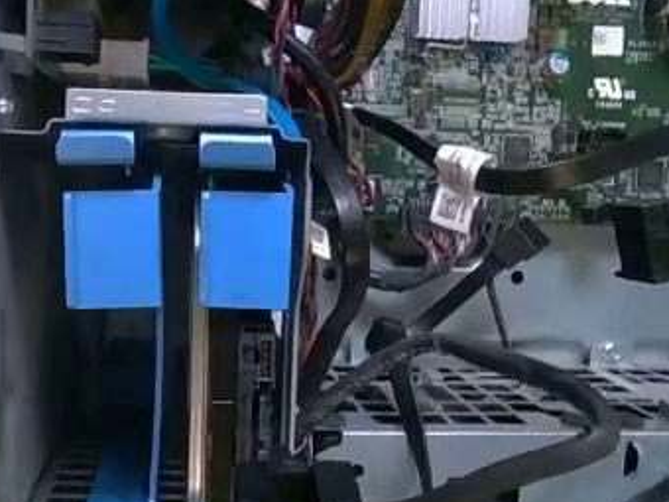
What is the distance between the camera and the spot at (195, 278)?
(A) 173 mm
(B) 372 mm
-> (A) 173 mm
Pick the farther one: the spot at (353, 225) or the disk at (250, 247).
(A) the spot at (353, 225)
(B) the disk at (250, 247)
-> (A) the spot at (353, 225)
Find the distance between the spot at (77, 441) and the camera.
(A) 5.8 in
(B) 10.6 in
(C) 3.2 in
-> (B) 10.6 in
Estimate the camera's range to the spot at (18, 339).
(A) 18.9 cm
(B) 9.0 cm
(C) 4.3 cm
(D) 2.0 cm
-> (A) 18.9 cm
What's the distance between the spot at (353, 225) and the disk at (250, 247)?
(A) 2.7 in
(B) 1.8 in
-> (B) 1.8 in
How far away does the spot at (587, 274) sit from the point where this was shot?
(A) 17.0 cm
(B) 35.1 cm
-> (B) 35.1 cm
